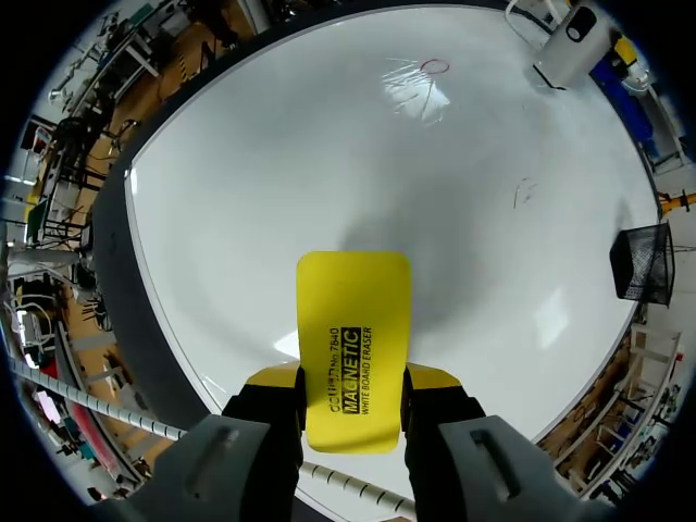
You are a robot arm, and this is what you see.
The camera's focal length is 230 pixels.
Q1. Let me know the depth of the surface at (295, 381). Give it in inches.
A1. ~3.2 inches

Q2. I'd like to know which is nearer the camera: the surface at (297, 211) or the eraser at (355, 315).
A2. The eraser at (355, 315)

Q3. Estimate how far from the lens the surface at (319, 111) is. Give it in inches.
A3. ~6.4 inches

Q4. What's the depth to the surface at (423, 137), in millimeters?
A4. ~158 millimeters

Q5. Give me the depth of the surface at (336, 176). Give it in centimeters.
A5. ~16.1 centimeters

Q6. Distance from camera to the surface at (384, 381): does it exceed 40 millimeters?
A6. Yep

